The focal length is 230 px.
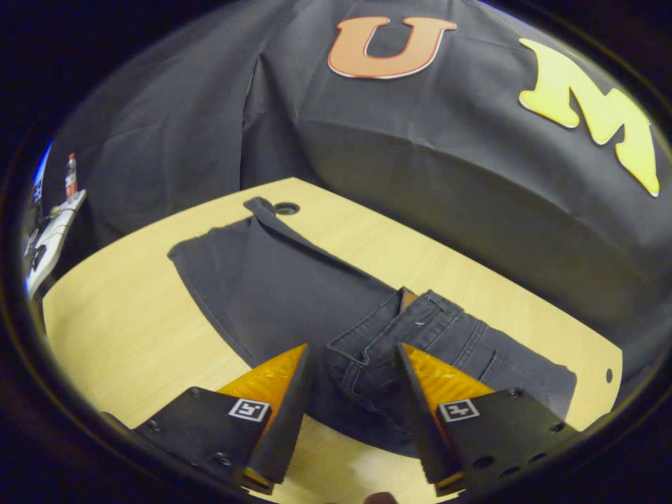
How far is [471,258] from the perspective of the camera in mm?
405

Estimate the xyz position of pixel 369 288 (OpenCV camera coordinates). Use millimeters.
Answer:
(39, 48, 256)

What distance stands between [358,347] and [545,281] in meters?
0.421

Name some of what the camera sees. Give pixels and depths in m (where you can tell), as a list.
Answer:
- jeans (298, 294): 0.240 m
- table (116, 328)

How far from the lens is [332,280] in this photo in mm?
263

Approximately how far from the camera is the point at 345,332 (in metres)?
0.199

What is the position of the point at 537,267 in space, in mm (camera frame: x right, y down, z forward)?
(391, 30, 305)

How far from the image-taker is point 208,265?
0.862ft

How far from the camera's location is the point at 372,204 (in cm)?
48.9

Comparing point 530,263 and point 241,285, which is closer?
point 241,285

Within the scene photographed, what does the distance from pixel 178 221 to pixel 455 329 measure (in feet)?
1.549

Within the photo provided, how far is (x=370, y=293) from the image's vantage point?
248 millimetres

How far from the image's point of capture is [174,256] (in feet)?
0.879

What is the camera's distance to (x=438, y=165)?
356 millimetres

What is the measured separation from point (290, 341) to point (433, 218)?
374 mm

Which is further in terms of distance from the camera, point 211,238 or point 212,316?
point 211,238

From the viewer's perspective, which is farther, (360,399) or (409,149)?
(409,149)

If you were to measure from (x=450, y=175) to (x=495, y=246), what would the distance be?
7.02 inches
